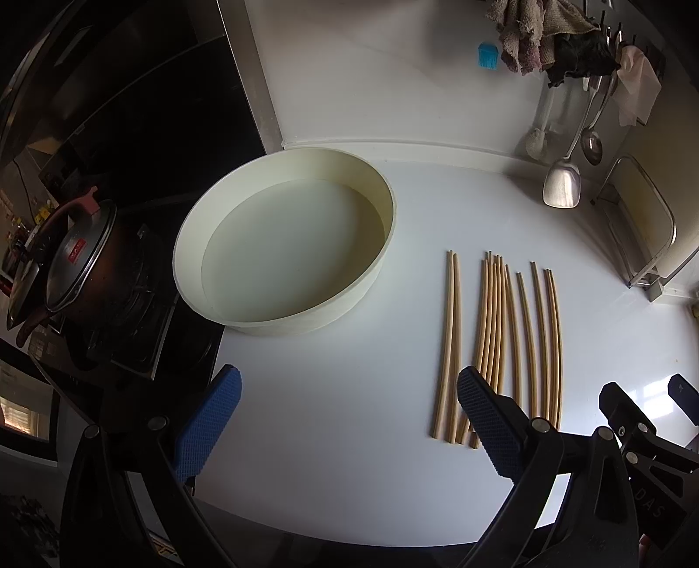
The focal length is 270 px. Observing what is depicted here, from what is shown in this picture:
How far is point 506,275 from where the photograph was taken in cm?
32.0

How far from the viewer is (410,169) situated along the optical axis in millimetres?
440

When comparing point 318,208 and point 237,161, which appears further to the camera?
point 237,161

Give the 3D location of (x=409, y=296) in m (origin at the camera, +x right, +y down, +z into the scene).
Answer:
(0.073, 0.006, 0.322)

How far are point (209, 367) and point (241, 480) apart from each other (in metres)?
0.147

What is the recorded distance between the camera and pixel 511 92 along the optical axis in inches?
11.38

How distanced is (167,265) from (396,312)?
1.217 ft

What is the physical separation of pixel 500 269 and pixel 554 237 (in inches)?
5.94

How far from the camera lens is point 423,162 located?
1.468ft

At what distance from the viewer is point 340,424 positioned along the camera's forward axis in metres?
0.258

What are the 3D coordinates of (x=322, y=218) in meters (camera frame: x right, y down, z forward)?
(-0.037, -0.102, 0.362)

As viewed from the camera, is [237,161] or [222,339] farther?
[237,161]

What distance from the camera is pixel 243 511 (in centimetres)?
21.0

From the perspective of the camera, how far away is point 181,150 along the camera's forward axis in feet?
1.223

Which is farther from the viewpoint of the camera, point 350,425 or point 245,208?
point 245,208

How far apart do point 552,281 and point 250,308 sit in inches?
16.32

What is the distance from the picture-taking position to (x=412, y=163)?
44.8cm
